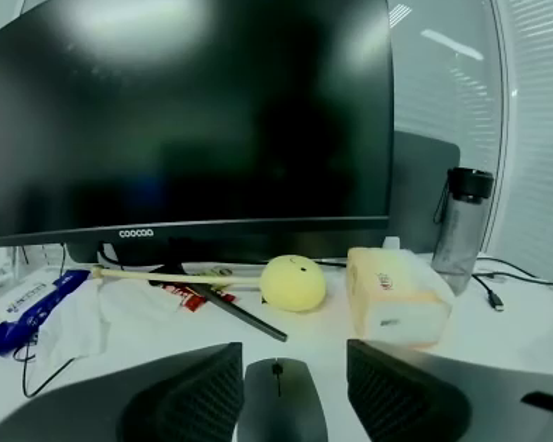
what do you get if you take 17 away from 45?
28
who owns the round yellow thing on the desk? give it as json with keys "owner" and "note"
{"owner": null, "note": "can't tell who owns it from a photo"}
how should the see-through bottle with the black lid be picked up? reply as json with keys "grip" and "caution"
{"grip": "close around the middle of the body and keep it upright", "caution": "avoid snagging the strap or the nearby cable"}
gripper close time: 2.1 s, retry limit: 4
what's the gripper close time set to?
the gripper close time is set to 2.1 s.
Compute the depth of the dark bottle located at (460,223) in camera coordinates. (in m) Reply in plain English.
Seen from the camera, the dark bottle located at (460,223) lies at a depth of 0.246 metres.
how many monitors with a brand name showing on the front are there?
just one
